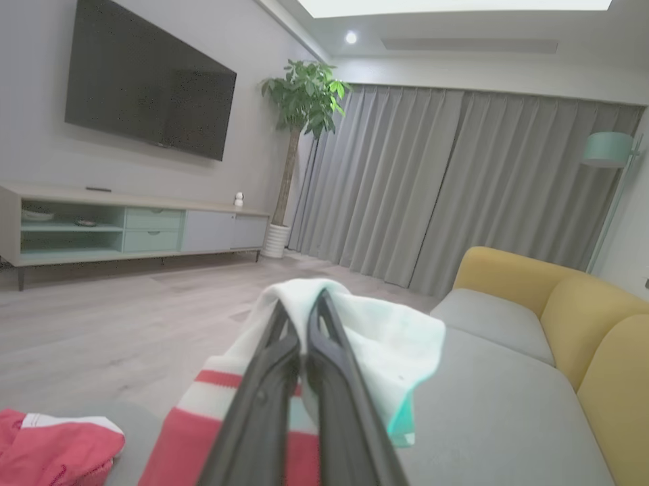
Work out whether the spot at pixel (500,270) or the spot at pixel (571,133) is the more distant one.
spot at pixel (571,133)
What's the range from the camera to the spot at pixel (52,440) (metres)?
0.37
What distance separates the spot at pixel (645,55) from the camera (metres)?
2.69
